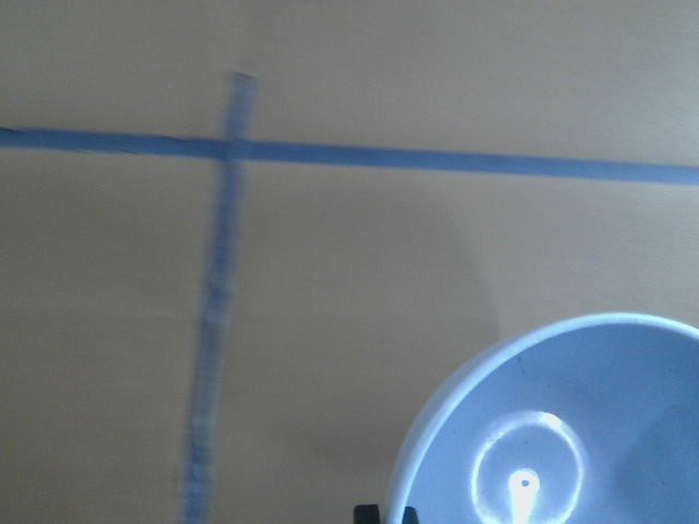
Distance of the spot at (575, 354) from the lens?
approximately 7.1in
How far would I have to move to get from the spot at (476, 64) to the spot at (185, 169) in a straight line?
approximately 6.2in
Tell me the distance from the viewpoint to the spot at (285, 258).
approximately 9.8in
